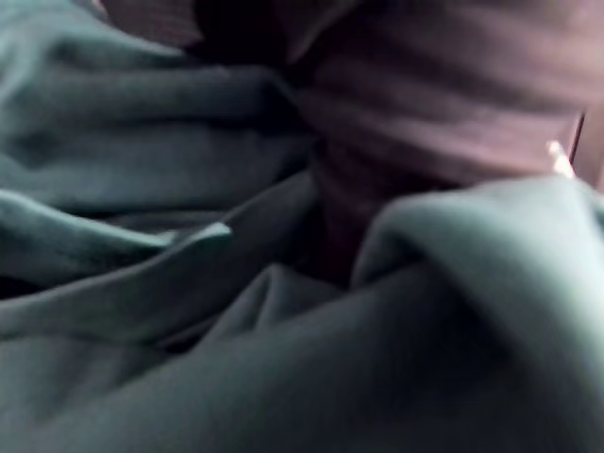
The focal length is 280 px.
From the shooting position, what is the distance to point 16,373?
51mm

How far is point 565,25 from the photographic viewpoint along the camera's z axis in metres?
0.043

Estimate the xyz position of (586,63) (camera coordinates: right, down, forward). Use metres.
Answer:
(0.075, -0.046, 0.075)

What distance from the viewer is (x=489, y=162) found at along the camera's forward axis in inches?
3.48

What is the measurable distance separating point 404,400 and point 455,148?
0.077 meters

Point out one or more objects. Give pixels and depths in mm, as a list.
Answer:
- clothes [235, 359]: 38 mm

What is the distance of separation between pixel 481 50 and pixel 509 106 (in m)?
0.020

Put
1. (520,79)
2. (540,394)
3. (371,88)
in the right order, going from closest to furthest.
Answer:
(540,394) → (371,88) → (520,79)

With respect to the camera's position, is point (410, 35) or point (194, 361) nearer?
point (194, 361)

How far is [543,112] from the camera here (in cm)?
9.1

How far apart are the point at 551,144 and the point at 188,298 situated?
0.338ft

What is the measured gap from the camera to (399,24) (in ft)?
0.259

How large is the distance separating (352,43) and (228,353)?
0.054 m

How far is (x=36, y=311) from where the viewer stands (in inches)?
2.44

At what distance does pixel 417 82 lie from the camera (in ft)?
0.282

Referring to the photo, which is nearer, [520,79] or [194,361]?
[194,361]

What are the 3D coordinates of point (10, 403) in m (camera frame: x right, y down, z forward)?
(-0.048, 0.027, 0.045)

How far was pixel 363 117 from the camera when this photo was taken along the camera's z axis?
0.088 metres
